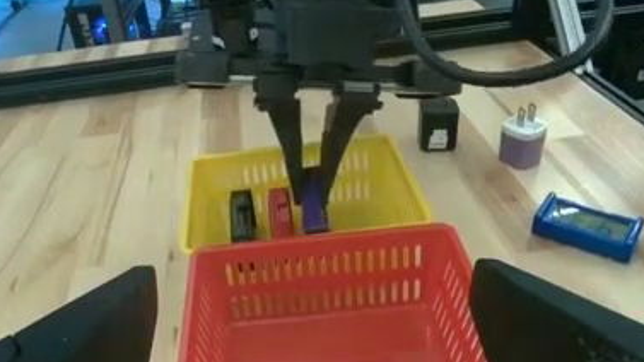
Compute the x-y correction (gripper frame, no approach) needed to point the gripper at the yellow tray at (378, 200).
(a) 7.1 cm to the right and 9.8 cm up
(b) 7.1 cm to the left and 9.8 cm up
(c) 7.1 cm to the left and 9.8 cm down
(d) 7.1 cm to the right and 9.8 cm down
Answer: d
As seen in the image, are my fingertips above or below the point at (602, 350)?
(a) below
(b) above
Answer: b
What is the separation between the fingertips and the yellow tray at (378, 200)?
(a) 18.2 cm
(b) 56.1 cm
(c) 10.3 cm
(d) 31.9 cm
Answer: d
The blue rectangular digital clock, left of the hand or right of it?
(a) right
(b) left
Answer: a
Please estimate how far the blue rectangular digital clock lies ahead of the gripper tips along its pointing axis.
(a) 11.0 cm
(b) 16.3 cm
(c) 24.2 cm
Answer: c
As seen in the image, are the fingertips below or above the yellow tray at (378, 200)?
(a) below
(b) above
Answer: a
